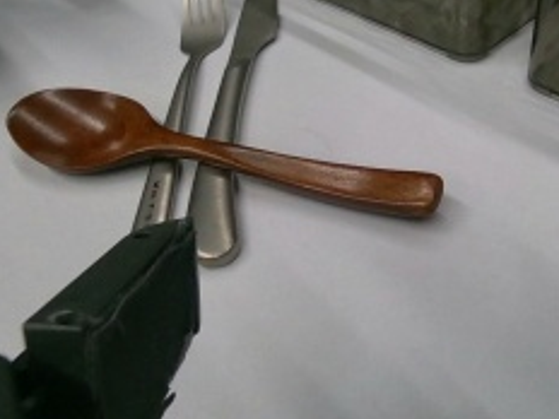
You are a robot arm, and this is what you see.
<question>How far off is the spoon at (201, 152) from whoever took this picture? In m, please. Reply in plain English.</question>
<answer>The spoon at (201, 152) is at a depth of 0.199 metres.</answer>
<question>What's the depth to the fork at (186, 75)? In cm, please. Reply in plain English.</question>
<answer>The fork at (186, 75) has a depth from the camera of 24.9 centimetres.</answer>
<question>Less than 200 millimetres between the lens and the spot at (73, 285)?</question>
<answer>Yes</answer>
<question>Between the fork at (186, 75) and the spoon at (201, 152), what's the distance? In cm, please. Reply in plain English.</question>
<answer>Measured in 3D, the distance from the fork at (186, 75) to the spoon at (201, 152) is 6.7 centimetres.</answer>
